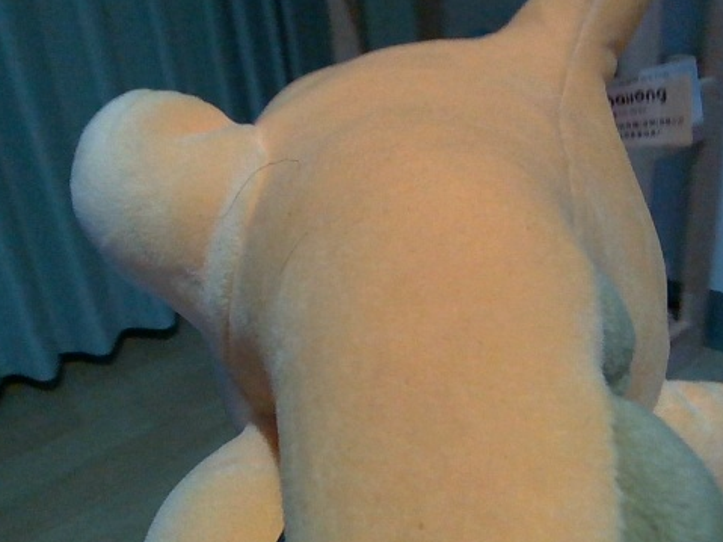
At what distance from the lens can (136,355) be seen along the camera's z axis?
4.158 feet

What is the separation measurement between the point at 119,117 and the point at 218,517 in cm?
8.7

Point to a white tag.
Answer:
[654,100]

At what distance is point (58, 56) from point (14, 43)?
0.075 meters

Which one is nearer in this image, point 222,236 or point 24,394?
point 222,236

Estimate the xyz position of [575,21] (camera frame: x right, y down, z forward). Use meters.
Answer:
(0.059, -0.068, 0.167)

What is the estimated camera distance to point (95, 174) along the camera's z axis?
0.411 feet

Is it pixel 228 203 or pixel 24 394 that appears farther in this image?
pixel 24 394

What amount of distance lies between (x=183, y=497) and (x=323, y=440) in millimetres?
58

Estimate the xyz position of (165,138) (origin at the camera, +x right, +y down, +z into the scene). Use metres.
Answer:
(-0.042, -0.029, 0.128)

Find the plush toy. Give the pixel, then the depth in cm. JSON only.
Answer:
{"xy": [447, 351], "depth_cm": 6.1}

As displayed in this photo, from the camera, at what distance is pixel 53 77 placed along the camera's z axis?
3.606 feet

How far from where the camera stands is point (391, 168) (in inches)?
3.12

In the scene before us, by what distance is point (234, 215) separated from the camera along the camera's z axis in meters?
0.113

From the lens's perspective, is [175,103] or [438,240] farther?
[175,103]

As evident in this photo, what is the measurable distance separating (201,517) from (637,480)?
73 millimetres

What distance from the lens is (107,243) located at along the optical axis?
12.5cm

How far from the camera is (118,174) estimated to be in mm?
123

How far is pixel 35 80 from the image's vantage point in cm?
108.1
